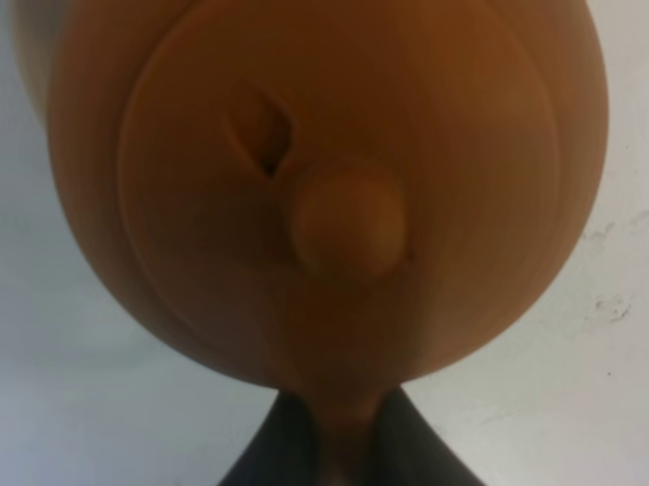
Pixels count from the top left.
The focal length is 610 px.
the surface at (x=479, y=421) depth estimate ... 8in
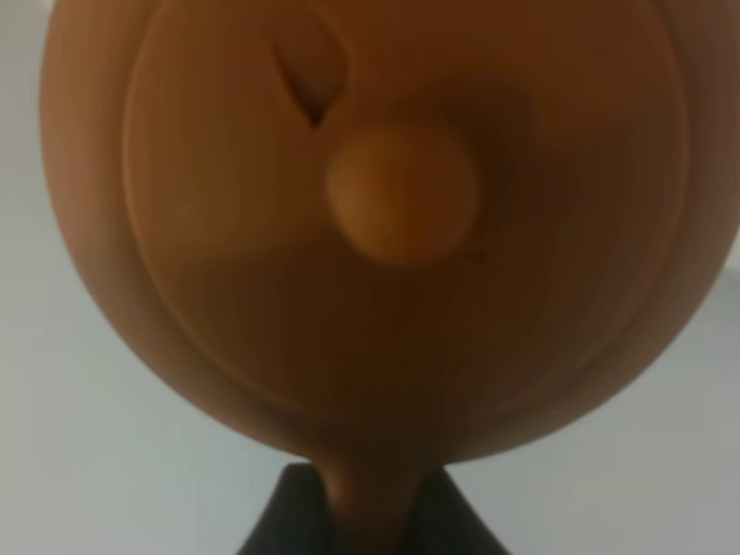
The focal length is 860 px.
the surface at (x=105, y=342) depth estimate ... 15in
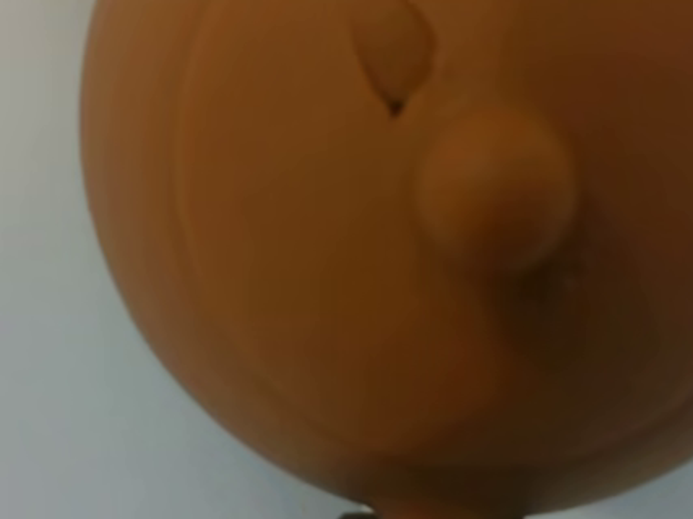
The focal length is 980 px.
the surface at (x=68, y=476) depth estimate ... 10in
